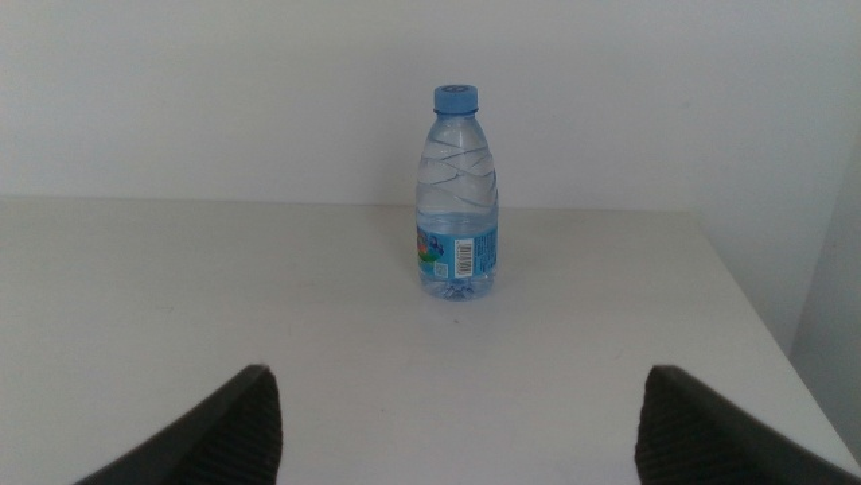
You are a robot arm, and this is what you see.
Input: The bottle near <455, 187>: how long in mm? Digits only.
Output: 167
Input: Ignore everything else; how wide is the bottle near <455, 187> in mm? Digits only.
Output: 62
